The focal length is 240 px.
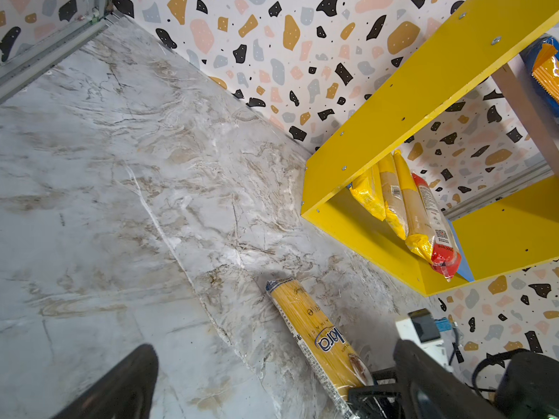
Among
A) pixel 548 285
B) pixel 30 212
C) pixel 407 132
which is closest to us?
pixel 30 212

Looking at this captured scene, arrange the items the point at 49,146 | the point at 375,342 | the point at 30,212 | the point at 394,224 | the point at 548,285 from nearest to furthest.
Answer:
the point at 30,212
the point at 49,146
the point at 394,224
the point at 375,342
the point at 548,285

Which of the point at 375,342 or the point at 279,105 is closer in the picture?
the point at 375,342

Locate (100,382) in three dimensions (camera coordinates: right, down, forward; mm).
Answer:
(-55, 50, 71)

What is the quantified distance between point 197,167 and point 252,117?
0.259 metres

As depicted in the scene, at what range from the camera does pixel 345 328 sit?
0.486m

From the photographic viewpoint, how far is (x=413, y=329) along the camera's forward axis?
295mm

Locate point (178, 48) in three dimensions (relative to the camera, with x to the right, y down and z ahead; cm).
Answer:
(-24.7, -36.6, 60.5)

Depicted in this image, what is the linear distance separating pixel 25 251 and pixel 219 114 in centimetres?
42.3

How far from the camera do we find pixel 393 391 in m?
0.287

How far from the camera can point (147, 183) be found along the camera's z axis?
15.03 inches

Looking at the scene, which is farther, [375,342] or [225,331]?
[375,342]

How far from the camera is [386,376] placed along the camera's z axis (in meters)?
0.325

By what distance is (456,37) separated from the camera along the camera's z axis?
1.346ft

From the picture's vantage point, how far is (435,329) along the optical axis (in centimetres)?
29.0

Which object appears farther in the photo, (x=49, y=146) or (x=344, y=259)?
(x=344, y=259)

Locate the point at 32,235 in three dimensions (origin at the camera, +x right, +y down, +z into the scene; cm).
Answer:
(-28.1, 2.8, 27.0)

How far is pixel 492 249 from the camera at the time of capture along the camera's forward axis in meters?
0.653

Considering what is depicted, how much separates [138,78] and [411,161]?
782mm

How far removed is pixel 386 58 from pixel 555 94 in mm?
366

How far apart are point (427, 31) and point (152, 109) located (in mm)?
611

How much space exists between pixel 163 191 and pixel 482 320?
0.963 meters

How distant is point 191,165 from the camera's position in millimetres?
450
